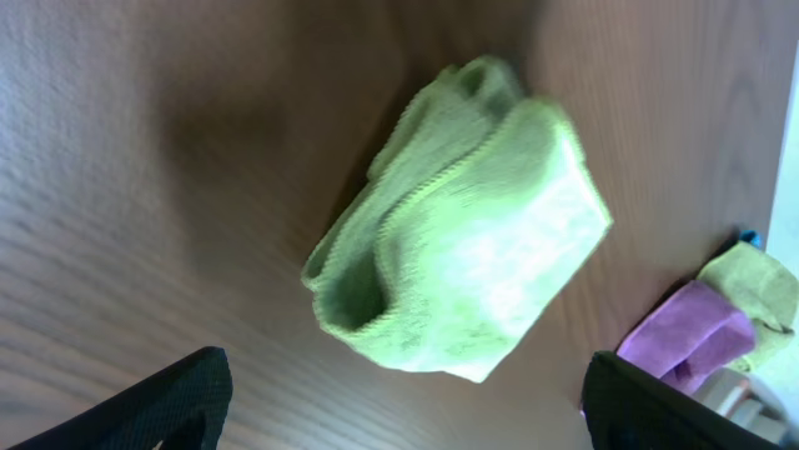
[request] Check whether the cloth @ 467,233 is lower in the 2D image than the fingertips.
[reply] no
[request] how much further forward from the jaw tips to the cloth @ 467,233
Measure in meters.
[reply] 0.090
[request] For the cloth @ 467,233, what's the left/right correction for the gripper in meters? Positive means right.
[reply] 0.029
